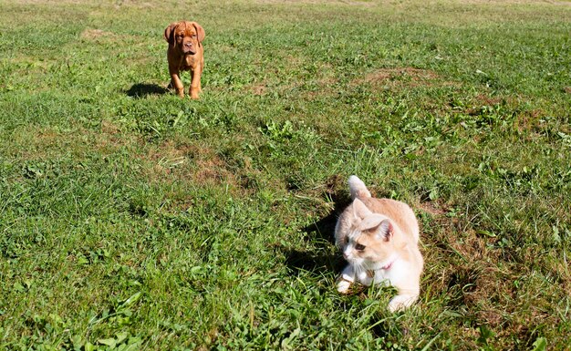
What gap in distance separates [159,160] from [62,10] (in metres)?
19.0

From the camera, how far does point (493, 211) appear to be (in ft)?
14.0

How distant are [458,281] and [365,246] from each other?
3.15 feet

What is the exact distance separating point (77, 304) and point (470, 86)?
274 inches

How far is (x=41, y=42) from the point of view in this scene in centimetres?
1274

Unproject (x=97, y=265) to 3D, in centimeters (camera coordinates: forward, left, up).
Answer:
(357, 141, -68)

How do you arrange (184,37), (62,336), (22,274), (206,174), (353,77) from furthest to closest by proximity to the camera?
1. (353,77)
2. (184,37)
3. (206,174)
4. (22,274)
5. (62,336)

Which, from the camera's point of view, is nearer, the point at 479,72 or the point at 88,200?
the point at 88,200

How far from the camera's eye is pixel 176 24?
25.2 ft

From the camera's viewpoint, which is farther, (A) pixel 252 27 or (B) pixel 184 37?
(A) pixel 252 27

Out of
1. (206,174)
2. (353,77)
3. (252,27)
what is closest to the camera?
(206,174)

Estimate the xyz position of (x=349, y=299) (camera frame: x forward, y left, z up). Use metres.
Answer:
(3.37, -0.46, -0.88)

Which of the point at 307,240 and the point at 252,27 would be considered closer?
the point at 307,240

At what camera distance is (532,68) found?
9.23 meters

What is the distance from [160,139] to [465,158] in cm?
368

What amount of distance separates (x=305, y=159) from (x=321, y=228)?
3.92 ft

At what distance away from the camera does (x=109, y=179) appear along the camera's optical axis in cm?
478

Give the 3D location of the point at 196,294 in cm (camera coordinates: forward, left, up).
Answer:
(336, 63, -84)

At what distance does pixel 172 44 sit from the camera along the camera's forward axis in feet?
25.6

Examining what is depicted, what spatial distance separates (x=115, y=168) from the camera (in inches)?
200

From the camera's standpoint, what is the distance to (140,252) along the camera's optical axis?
3791 millimetres

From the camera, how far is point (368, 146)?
225 inches

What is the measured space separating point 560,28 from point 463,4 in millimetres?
13167
